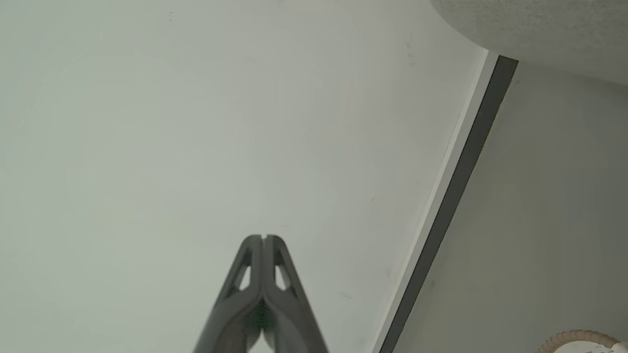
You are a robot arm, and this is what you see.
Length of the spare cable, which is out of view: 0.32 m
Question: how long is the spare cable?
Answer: 0.32 m

Question: How far away from the viewer does the surface at 230,107 sit, in millimetres? Format: JSON
Answer: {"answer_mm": 628}

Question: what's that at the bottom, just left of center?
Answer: It's a pair of grey gripper fingers with their tips together.

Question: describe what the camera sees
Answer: A closed grey gripper in front of a large plain whitish surface, with a dark strip along its edge, a rounded pale shape at the top right and part of a round tan-rimmed item at the bottom right.

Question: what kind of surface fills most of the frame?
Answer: a plain, smooth whitish surface

